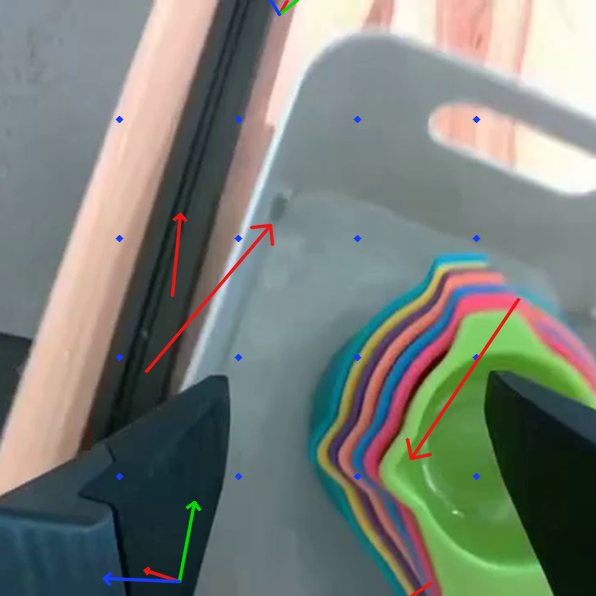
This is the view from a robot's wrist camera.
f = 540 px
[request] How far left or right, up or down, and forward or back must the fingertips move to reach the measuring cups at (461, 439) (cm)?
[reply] Roughly 2.8 cm to the right, 2.2 cm down and 1.7 cm forward.
